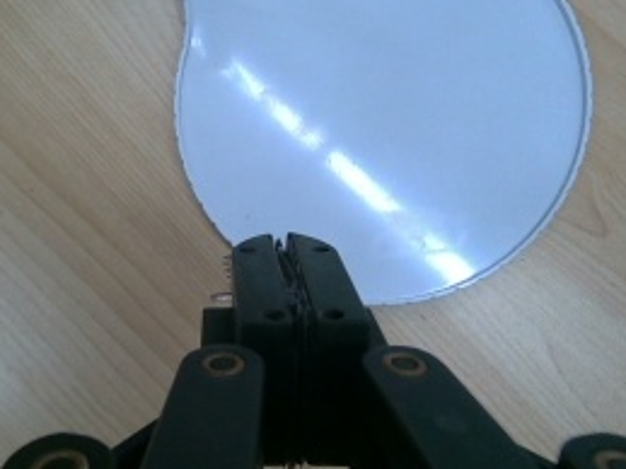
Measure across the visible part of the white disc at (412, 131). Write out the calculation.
Real size: about 16.6 cm
Edges: (180, 131), (588, 131)
Size in the image = 588 - 180 = 408 px
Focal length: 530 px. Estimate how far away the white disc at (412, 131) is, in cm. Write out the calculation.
Distance from the camera = focal length * real size / size in the image = 530 * 16.6 / 408 = 21.6 cm
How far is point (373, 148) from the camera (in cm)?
21.7
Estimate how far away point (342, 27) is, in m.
0.219
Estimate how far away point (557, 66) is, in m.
0.212
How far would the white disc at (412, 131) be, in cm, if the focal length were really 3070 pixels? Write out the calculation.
Distance from the camera = focal length * real size / size in the image = 3070 * 16.6 / 408 = 124.9 cm
